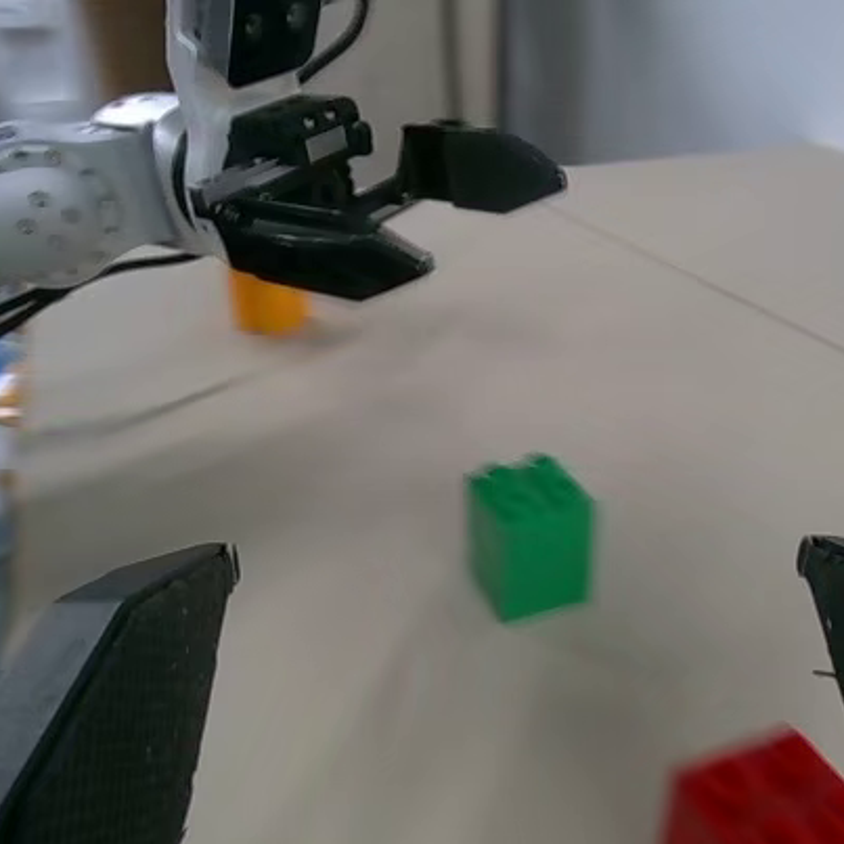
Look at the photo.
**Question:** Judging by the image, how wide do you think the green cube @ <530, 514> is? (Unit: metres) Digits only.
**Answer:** 0.039

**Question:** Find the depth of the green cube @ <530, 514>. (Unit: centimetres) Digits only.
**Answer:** 24.6

